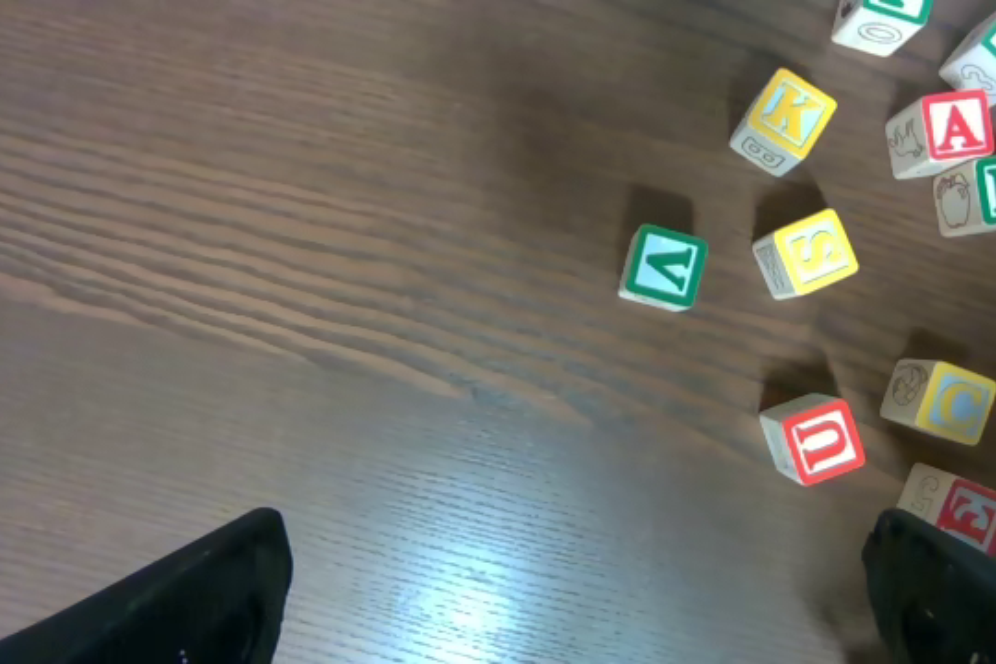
<question>How about the yellow block at <792, 111>, does it exceed 3 inches across? Return a boolean.</question>
<answer>false</answer>
<question>Range to the yellow block at <792, 111>?</question>
<answer>10.2 inches</answer>
